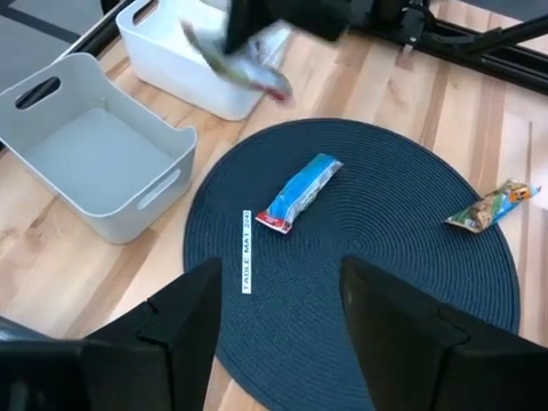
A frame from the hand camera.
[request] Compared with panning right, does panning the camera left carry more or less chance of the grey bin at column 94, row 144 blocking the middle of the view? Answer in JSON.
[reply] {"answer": "more"}
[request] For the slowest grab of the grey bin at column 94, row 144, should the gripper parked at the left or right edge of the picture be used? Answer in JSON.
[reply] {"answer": "right"}
